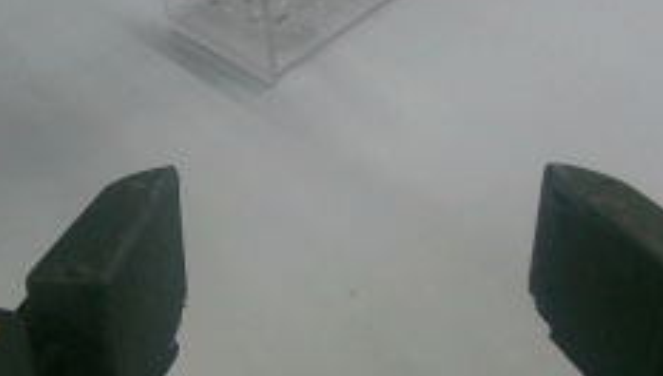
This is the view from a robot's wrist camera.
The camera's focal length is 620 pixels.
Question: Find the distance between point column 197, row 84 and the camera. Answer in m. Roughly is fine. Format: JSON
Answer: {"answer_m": 0.29}

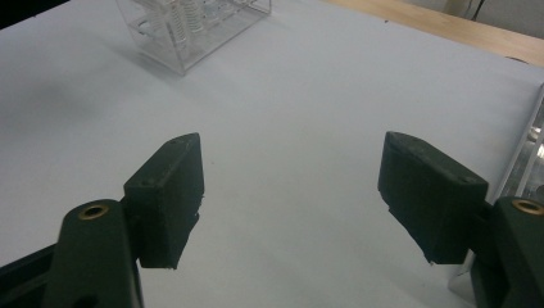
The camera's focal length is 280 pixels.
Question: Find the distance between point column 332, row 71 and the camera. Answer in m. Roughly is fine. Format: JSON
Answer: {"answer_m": 0.29}

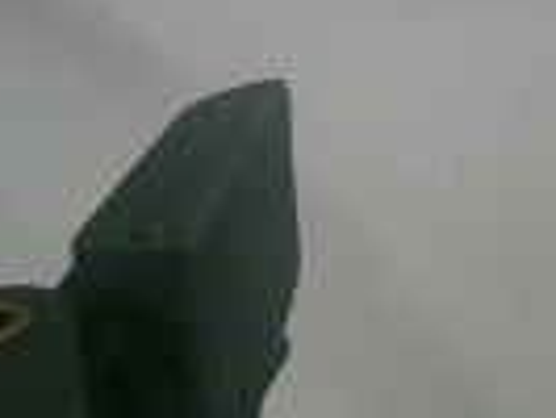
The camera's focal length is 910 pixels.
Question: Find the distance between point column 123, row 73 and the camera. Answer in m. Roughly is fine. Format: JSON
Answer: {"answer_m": 0.24}

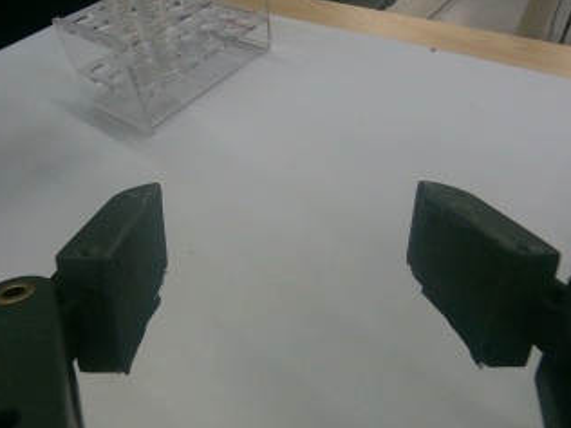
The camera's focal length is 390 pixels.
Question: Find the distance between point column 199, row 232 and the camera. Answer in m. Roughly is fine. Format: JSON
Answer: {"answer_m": 0.23}

